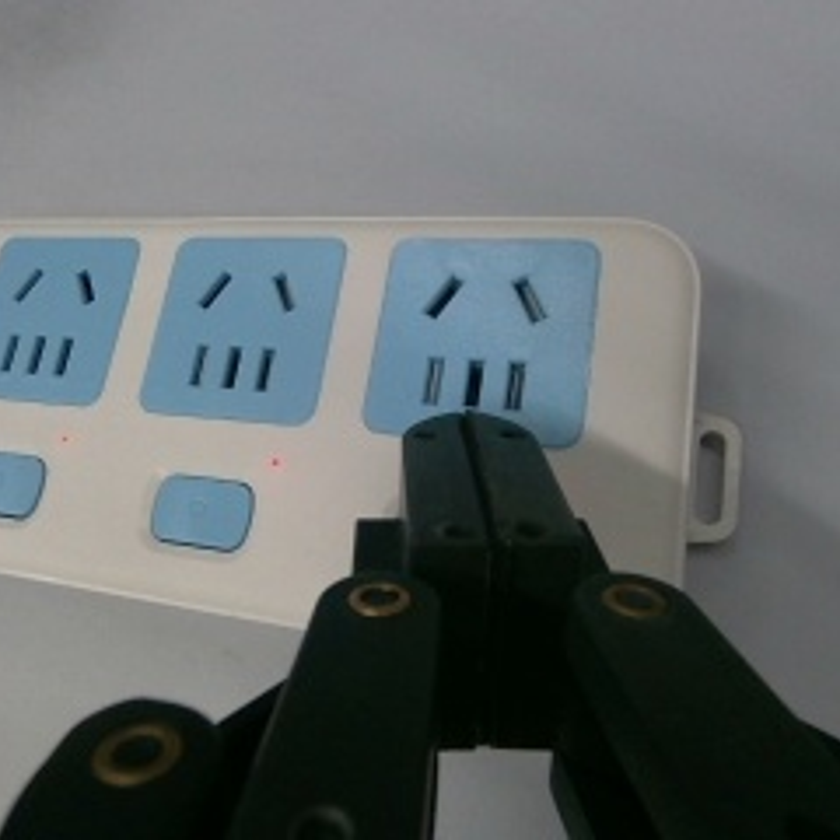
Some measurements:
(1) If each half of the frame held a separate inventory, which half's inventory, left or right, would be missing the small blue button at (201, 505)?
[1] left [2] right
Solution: [2]
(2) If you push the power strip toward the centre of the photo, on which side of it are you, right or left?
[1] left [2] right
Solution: [1]
